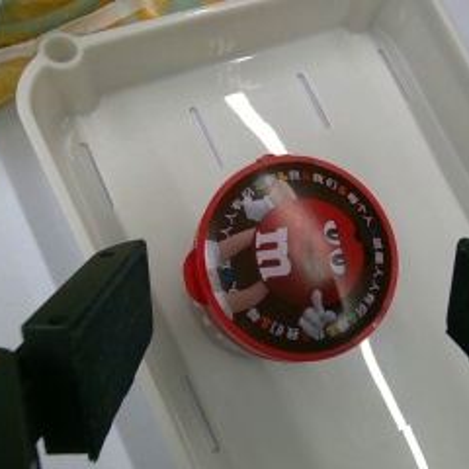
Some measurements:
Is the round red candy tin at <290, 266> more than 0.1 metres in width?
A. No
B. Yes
A.

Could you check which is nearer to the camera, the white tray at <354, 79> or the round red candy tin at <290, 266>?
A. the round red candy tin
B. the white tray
A.

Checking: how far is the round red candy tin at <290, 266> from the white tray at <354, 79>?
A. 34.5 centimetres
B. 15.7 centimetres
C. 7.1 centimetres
B.

